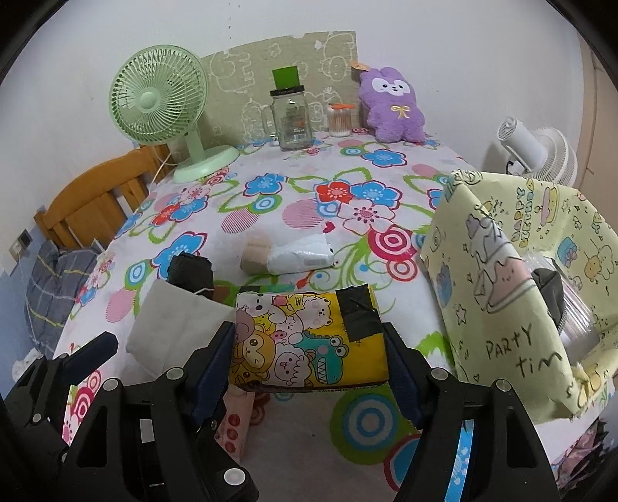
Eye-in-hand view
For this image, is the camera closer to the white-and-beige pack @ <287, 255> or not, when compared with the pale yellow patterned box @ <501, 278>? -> no
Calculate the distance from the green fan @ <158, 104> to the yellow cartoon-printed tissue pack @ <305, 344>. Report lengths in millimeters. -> 460mm
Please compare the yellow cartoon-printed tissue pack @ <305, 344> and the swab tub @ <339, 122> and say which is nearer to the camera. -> the yellow cartoon-printed tissue pack
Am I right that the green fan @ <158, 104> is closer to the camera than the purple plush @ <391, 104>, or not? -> yes
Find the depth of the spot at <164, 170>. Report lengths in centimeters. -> 56.8cm
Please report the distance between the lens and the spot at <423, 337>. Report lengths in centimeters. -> 16.0cm
